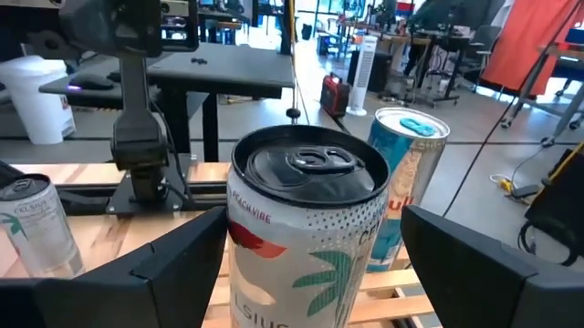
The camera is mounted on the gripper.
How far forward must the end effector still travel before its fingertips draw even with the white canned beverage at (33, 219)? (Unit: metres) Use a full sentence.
Depth-wise, along the approach, the white canned beverage at (33, 219) lies in front of the fingers by 0.194 m.

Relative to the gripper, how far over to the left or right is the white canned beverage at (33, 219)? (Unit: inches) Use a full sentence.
Measured sideways from the fingers, the position of the white canned beverage at (33, 219) is 11.9 in to the left.

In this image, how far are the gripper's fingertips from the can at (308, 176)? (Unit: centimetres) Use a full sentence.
Measured from the fingertips, the can at (308, 176) is 1.9 cm away.

